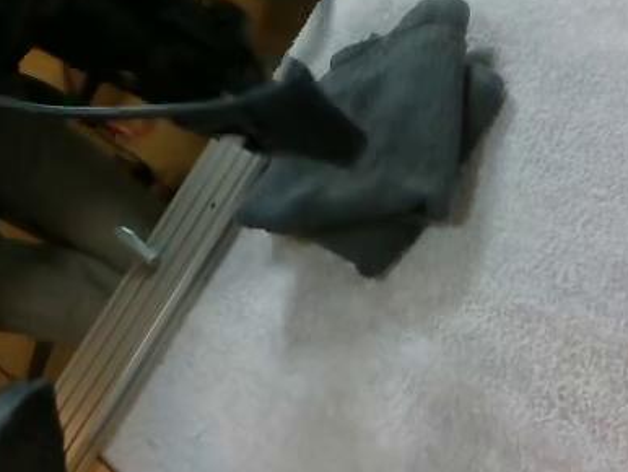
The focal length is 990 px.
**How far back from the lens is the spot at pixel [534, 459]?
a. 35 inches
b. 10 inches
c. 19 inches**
c.

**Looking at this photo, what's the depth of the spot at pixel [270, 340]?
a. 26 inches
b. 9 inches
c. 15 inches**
a.

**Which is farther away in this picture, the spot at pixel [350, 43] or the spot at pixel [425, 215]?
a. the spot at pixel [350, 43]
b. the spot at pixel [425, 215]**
a.

